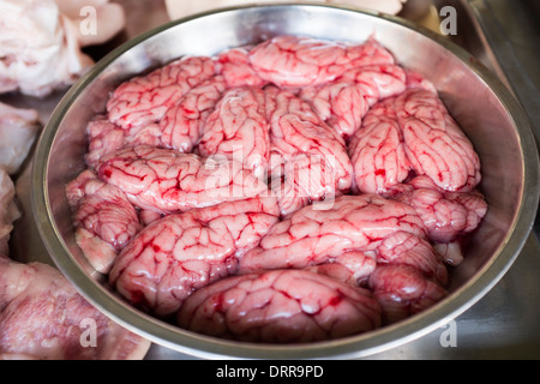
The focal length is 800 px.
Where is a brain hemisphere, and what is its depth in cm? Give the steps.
Pixel: (280, 309)
Edge pixels: (179, 311), (378, 309)
Size in pixels = √((378 − 179)² + (311 − 309)²) = 199 px
Physical size ≈ 8.5 cm
Depth = focal length × physical size / size in pixels = 800 × 8.5 / 199 = 34.2 cm
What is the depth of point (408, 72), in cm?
44.9
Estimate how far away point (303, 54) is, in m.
0.447
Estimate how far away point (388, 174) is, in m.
0.397
